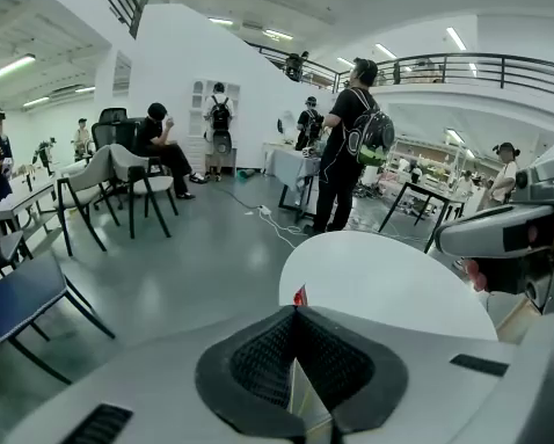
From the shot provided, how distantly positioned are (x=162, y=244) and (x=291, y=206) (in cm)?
166.0

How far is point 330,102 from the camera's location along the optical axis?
5.389 meters

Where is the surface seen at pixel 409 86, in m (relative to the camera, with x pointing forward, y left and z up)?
(2.852, -3.133, 3.275)

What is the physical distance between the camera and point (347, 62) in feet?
20.484

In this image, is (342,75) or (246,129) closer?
(246,129)

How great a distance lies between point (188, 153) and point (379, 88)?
5198mm

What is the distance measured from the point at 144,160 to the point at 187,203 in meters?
0.847

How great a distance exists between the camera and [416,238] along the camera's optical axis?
2.175 metres

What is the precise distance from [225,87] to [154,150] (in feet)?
7.706

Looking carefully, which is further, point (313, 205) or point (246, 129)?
point (246, 129)

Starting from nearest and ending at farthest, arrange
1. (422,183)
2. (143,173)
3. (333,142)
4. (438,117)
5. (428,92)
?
(143,173)
(333,142)
(422,183)
(428,92)
(438,117)

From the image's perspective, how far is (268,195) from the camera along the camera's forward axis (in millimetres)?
2952

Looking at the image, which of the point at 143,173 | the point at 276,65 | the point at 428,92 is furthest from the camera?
the point at 276,65

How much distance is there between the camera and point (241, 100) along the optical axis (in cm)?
345.5

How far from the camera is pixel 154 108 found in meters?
1.716

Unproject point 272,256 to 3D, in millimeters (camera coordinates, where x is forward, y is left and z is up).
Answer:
(1525, 38, -306)

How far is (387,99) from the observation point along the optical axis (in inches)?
141.86

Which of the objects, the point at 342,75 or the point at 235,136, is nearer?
the point at 235,136

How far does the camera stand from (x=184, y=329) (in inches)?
32.84

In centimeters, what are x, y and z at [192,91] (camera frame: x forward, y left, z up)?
(296.9, 180.1, 270.6)

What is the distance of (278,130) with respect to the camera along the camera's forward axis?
13.767ft

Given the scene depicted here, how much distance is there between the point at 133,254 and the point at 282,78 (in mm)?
4707

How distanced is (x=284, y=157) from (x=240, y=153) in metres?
2.518
